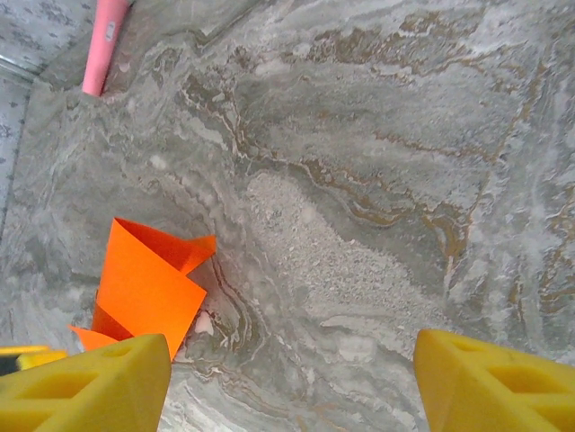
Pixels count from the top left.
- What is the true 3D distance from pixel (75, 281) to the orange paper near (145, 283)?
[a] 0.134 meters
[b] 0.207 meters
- b
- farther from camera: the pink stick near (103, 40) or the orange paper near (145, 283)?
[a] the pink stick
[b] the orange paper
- a
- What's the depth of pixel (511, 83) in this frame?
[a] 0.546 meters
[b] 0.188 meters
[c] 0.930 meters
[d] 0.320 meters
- b
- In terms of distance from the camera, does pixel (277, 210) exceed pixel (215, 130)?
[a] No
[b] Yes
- a
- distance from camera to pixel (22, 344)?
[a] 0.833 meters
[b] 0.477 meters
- b
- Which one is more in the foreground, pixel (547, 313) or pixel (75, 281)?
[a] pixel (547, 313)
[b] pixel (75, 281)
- a
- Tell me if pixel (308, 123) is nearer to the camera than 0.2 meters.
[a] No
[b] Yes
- a
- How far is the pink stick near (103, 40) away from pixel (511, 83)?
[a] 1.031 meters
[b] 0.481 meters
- b
